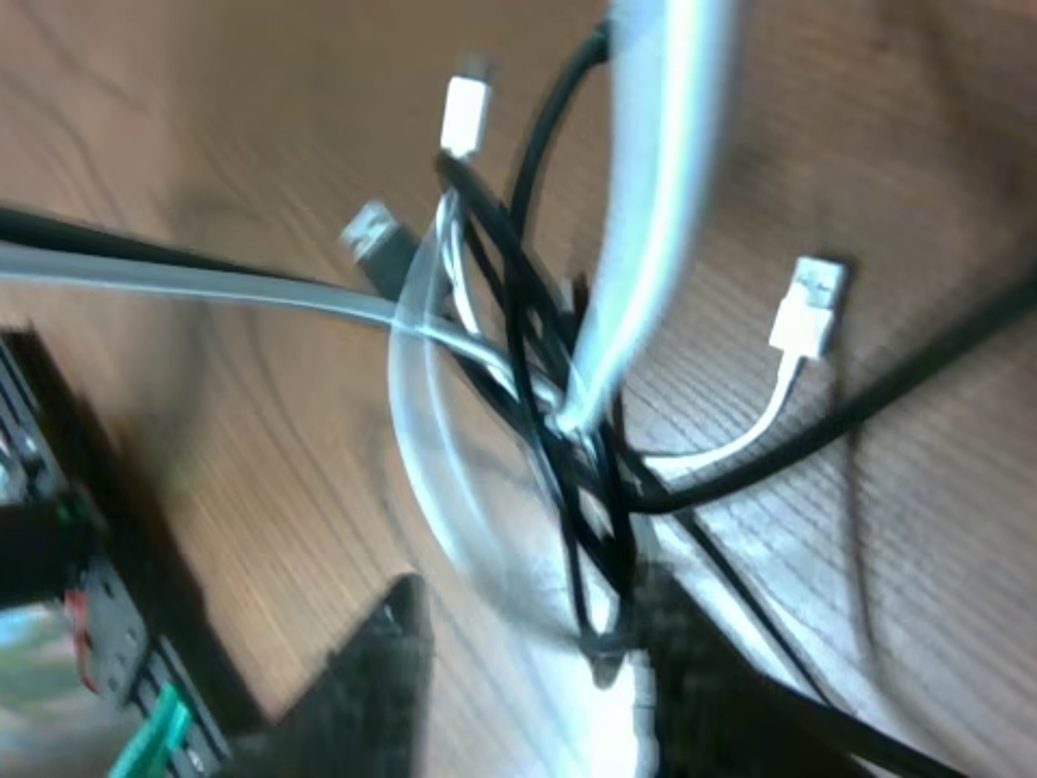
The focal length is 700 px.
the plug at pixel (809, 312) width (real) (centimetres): 1.5
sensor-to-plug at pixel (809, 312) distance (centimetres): 19.2
